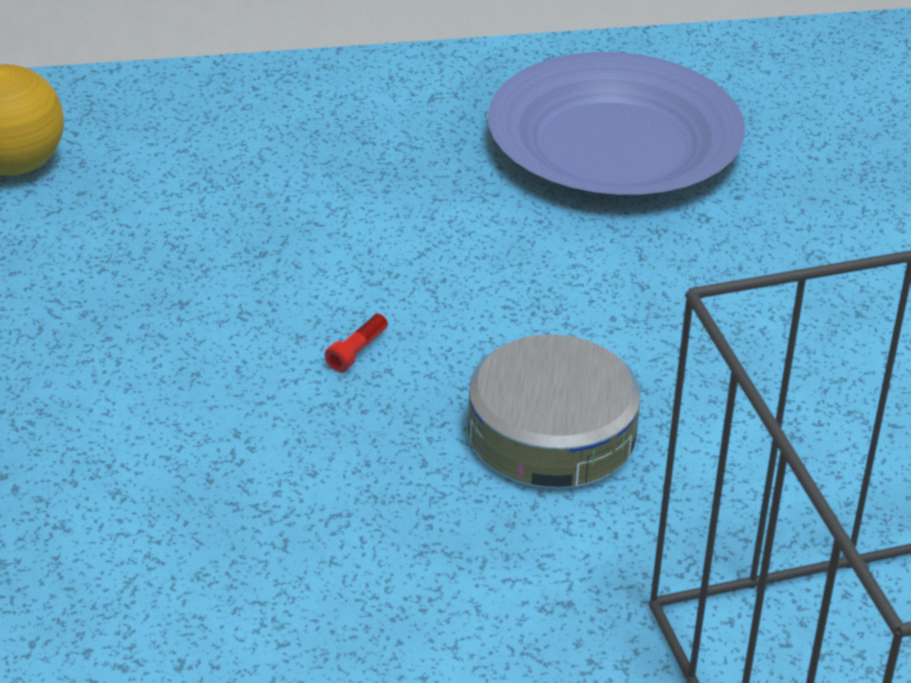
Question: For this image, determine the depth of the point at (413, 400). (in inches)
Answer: 41.5 inches

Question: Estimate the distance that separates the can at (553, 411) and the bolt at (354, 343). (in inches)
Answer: 5.1 inches

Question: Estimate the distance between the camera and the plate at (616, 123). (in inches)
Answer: 49.2 inches

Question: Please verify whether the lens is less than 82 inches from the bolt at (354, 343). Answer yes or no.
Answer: yes

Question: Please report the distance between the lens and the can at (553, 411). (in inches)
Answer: 39.3 inches

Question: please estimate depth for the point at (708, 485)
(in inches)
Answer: 39.8 inches

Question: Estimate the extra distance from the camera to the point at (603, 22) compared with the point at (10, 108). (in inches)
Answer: 73.1 inches

